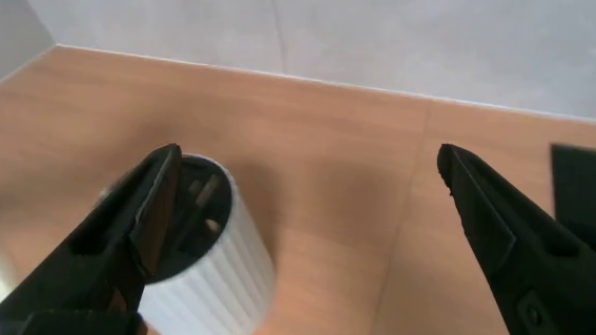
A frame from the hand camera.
> The point at column 566, row 15 is less than 80 cm from camera, true? Return a boolean.
True
> Between the point at column 583, row 24 and the point at column 397, row 40, which is further from where the shot was taken?
The point at column 397, row 40.
> How far from the camera would you say the point at column 34, row 185 is?
About 66.5 cm.
> Which of these is closer to the viewer: the point at column 403, row 206 or the point at column 298, row 34?
The point at column 403, row 206.
